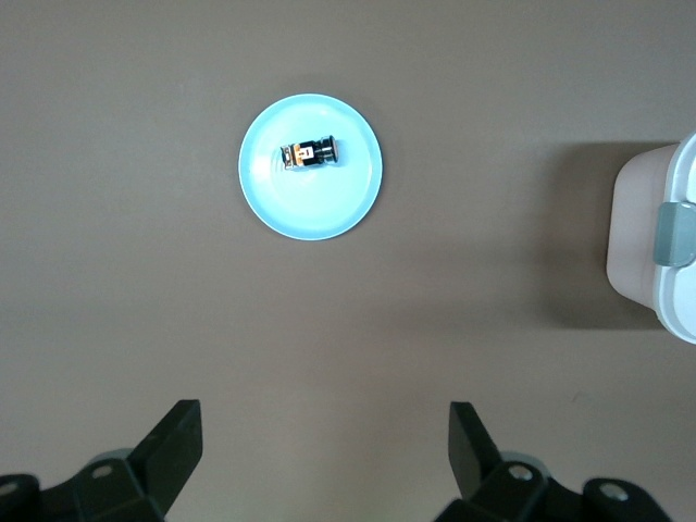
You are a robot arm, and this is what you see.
(1) Is the spot at pixel [586, 439] more in the foreground than the white lidded box at [653, 240]?
Solution: no
(2) Is the orange switch at [310, 153] more in the foreground than the spot at pixel [467, 411]?
Solution: no
(3) How far is the light blue plate at [348, 208] from me, looking through this camera?
Solution: 0.567 metres
(4) Is distance camera to the spot at pixel [106, 253] smaller than 1 metre?
Solution: yes
(5) i need the depth for the spot at pixel [471, 184]
Solution: 0.568 metres
